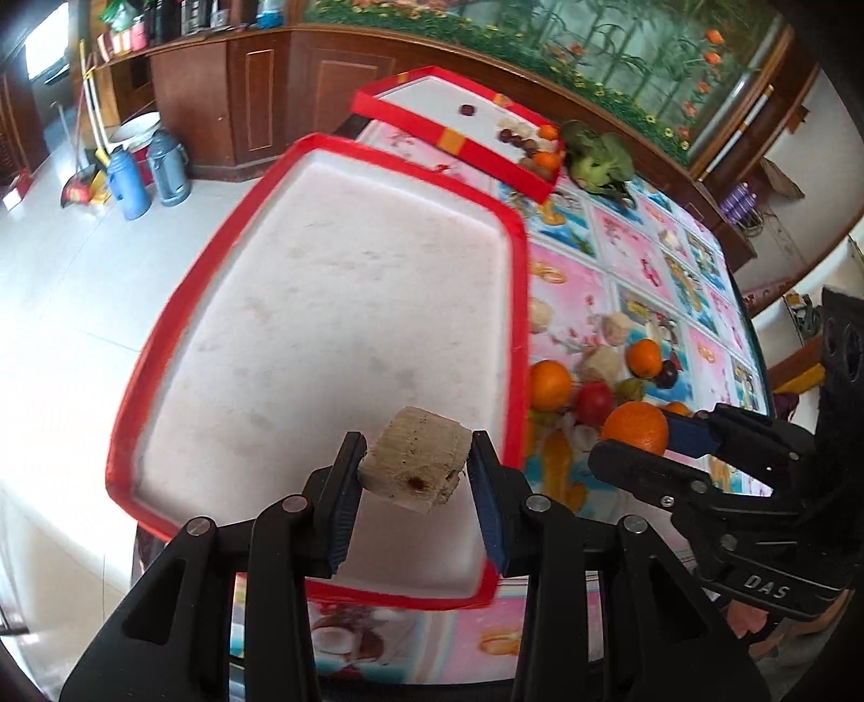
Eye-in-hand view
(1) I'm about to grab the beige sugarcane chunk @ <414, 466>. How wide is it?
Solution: 0.03 meters
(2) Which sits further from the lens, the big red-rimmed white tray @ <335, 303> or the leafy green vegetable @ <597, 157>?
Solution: the leafy green vegetable
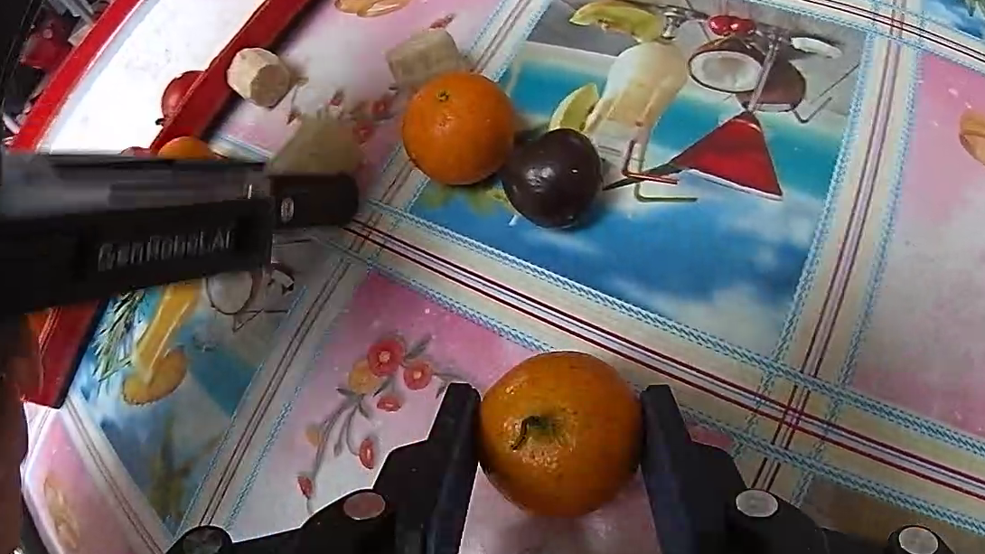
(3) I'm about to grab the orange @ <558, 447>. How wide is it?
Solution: 0.03 meters
